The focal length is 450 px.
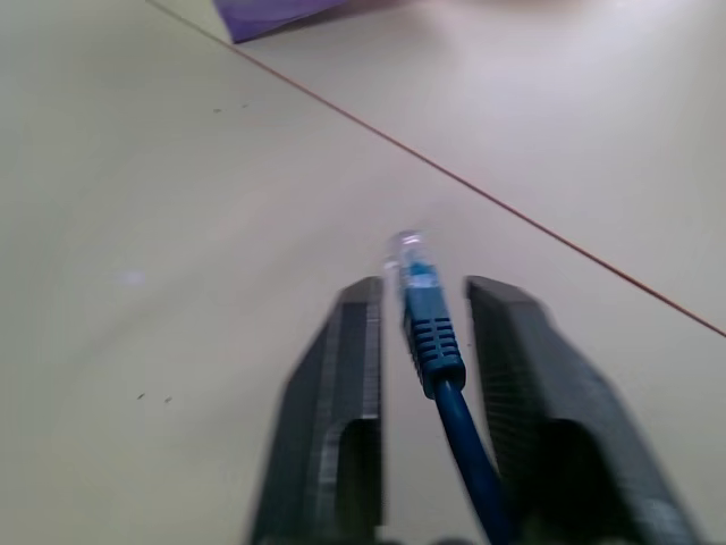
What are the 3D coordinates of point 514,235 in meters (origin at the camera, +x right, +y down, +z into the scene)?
(0.064, -0.015, 0.181)

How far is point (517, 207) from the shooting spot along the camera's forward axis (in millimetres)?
188

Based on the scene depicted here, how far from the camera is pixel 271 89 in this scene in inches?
9.61

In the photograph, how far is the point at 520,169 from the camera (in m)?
0.200

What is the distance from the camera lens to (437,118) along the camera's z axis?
221 mm

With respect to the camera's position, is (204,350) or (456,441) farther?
(204,350)

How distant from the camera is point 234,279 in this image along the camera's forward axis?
0.570ft

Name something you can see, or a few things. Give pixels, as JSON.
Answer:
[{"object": "blue Ethernet cable", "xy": [430, 334]}]

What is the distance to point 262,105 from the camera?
9.37 inches

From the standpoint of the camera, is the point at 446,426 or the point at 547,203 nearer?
the point at 446,426

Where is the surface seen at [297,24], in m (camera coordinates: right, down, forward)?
(-0.036, -0.151, 0.270)

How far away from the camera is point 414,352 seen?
0.307 feet

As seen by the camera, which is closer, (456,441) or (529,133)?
(456,441)

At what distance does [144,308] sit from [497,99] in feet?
0.635

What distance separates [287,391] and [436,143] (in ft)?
0.559

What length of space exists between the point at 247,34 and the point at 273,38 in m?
0.016

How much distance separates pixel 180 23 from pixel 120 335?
21.7 cm

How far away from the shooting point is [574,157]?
20.4 cm
